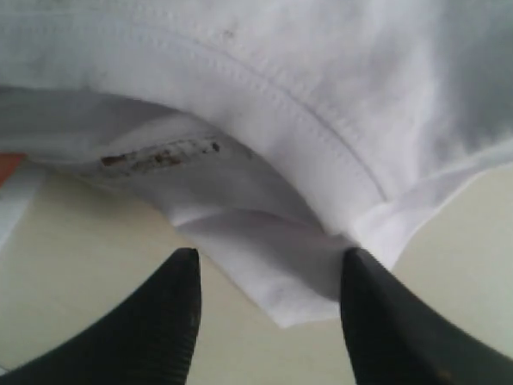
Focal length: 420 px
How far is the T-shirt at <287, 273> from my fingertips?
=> 2.3 centimetres
